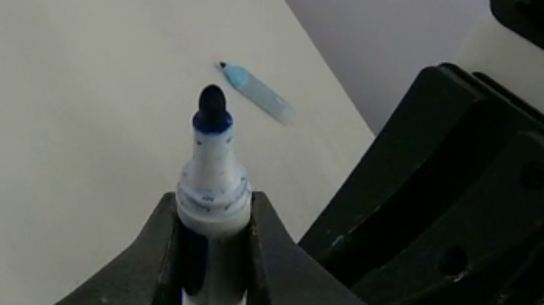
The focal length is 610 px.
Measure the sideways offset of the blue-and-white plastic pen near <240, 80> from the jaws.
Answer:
Looks like 0.8 in to the right.
